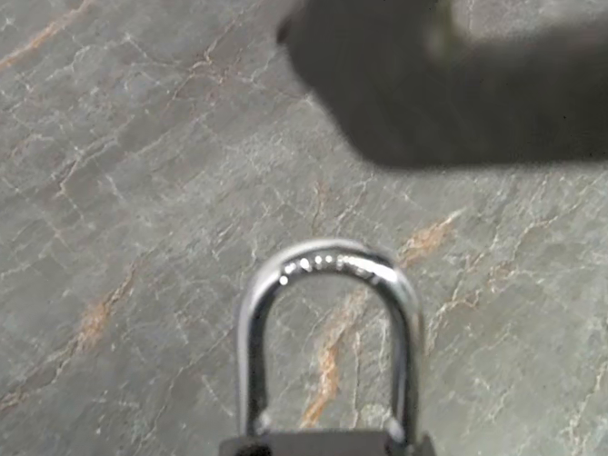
Taking depth into account, what's the distance between the spot at pixel [27, 240] and the shackle at [331, 263]?
Answer: Approximately 10.6 inches.
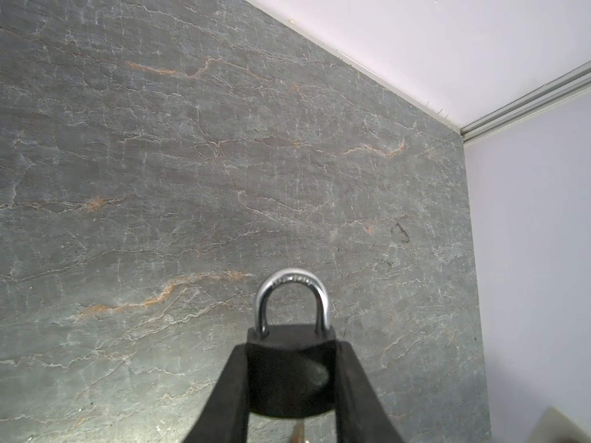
Taking depth into account, what's the distance between the spot at pixel [122, 323] and the spot at pixel [529, 139]?
Answer: Approximately 31.4 inches.
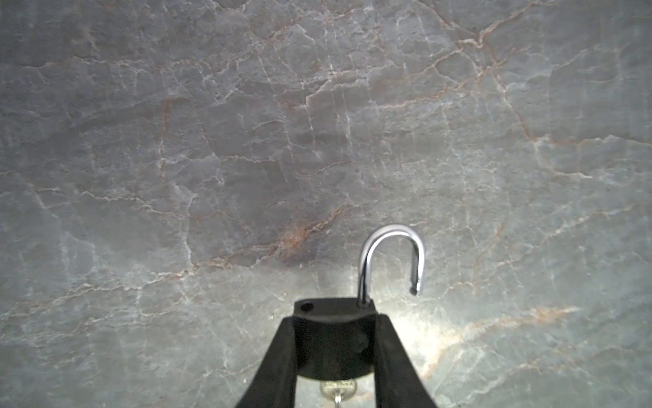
Taking depth into account, what's the distance between the black padlock at [333, 339] and the spot at pixel [441, 281]?
Answer: Approximately 3.5 inches.
